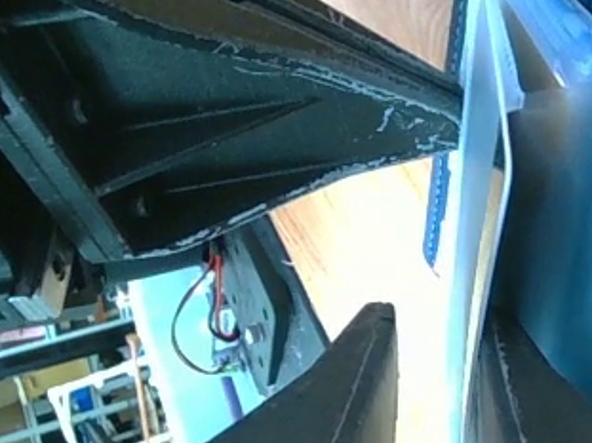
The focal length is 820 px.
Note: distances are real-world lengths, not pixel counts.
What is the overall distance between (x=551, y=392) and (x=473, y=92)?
0.287 feet

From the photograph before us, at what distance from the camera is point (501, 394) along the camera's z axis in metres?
0.095

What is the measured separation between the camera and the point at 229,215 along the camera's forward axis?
0.184 m

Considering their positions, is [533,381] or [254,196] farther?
[254,196]

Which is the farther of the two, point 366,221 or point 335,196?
point 335,196

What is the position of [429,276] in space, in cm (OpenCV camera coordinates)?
(3.9, 1.6, 23.3)

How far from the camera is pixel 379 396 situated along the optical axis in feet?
0.361

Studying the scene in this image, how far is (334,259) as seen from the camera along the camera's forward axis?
307 millimetres

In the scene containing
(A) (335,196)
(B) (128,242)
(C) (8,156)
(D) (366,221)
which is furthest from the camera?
(A) (335,196)

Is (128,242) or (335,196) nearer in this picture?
(128,242)

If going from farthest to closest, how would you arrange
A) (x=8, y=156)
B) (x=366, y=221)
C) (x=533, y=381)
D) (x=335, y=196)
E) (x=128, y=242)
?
(x=335, y=196) → (x=366, y=221) → (x=128, y=242) → (x=8, y=156) → (x=533, y=381)

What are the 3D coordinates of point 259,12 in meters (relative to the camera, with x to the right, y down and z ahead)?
(-0.006, -0.040, 0.159)

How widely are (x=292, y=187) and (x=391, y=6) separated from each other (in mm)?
66

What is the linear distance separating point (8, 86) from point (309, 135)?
0.197ft

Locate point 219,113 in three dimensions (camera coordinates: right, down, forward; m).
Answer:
(-0.014, -0.022, 0.169)

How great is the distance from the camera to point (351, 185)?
0.274 metres

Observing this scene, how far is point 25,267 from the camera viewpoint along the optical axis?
0.556 feet

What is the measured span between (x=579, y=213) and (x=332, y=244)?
0.581ft

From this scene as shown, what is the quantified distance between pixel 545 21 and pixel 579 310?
52 millimetres

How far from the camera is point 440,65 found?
0.654 feet

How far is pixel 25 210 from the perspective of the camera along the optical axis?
170 mm

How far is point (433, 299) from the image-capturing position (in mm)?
235
